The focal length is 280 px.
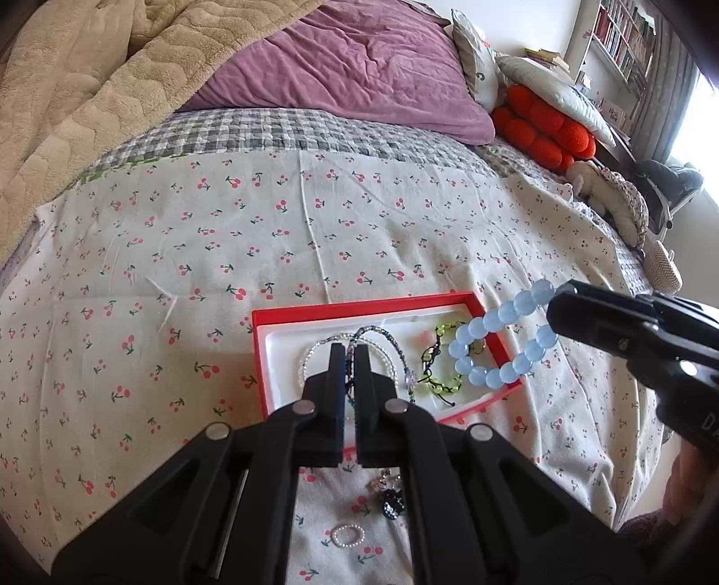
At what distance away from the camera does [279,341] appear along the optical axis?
170 mm

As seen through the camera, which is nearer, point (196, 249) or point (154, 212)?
point (196, 249)

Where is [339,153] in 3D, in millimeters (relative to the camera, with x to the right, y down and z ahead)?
(-11, -170, 335)

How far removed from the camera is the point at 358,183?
335 millimetres

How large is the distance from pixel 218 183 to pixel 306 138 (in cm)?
14.5

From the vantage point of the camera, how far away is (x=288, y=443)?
0.063 m

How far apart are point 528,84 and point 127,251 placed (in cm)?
102.6

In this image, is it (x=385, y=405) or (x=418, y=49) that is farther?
(x=418, y=49)

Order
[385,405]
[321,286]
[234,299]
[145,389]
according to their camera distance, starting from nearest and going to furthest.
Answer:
[385,405]
[145,389]
[234,299]
[321,286]

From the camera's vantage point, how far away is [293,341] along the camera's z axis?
17.4 centimetres

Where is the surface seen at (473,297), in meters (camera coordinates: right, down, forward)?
(0.106, 0.012, 0.215)

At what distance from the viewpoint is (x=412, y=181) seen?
365 mm

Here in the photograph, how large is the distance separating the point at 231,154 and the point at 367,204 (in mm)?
182

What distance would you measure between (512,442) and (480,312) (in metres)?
0.123

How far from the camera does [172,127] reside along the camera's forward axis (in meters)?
0.320

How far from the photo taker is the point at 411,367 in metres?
0.183

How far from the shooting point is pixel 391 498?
0.484 ft
